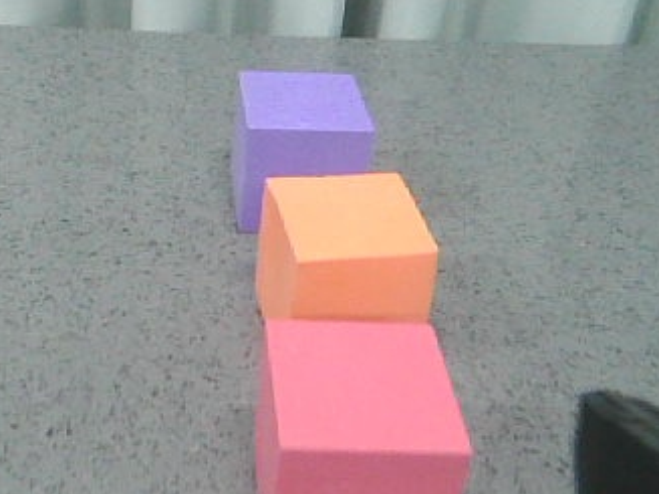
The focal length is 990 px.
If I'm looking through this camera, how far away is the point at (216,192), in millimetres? 508 mm.
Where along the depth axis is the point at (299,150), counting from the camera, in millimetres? 458 mm.
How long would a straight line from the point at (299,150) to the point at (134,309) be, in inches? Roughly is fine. 4 in.
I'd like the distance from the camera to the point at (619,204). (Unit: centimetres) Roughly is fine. 54 cm.
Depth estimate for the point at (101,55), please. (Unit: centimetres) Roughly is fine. 62 cm.
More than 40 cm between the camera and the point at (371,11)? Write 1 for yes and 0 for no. 1
